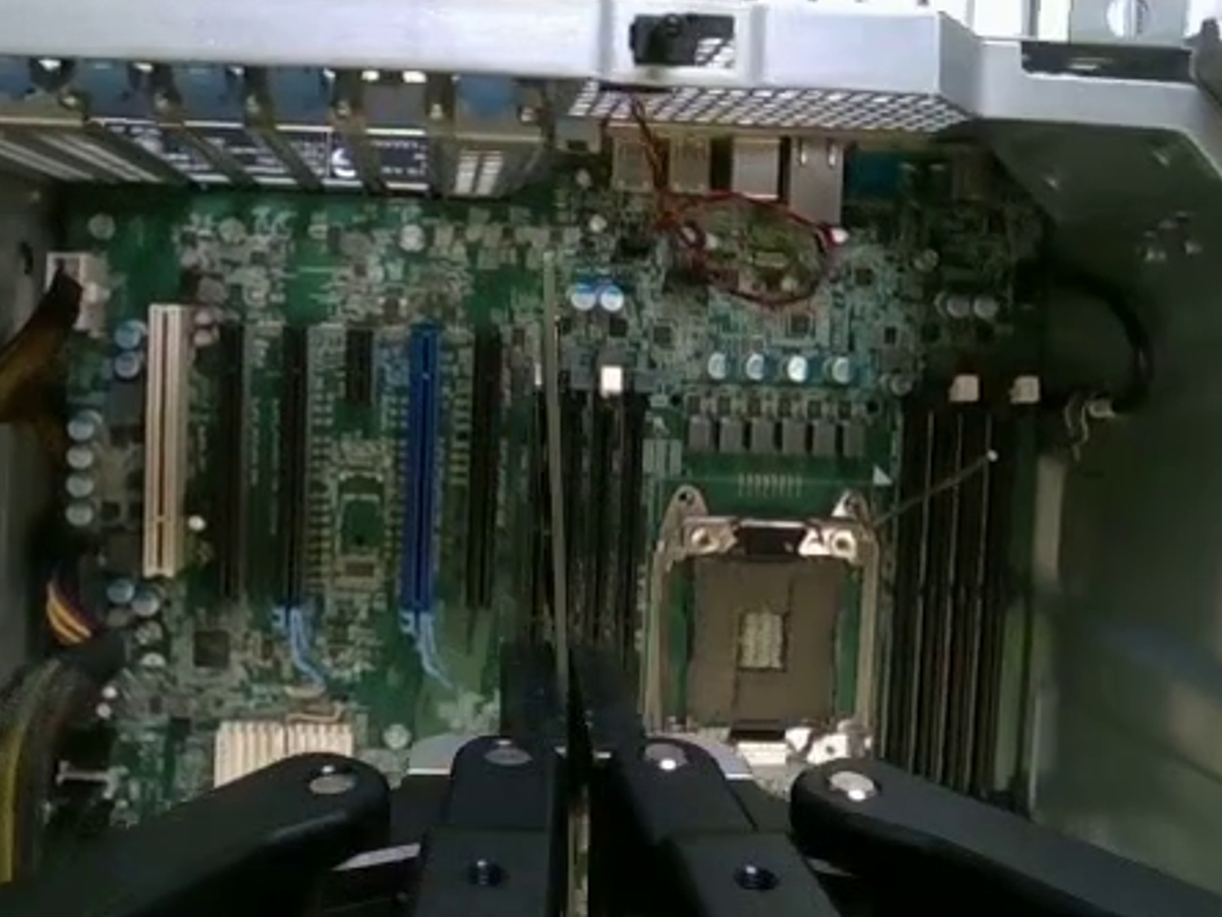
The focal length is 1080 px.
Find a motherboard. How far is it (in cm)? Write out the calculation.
Position in the image: (317, 396)
Edge pixels: (61, 509), (900, 452)
Size in pixels = sqrt((900 - 61)^2 + (509 - 452)^2) = 841 px
Actual size ≈ 27.7 cm
Depth = focal length * actual size / size in pixels = 1080 * 27.7 / 841 = 35.6 cm
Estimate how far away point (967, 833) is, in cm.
9.2
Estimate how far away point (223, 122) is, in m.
0.245
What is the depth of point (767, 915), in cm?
7.8
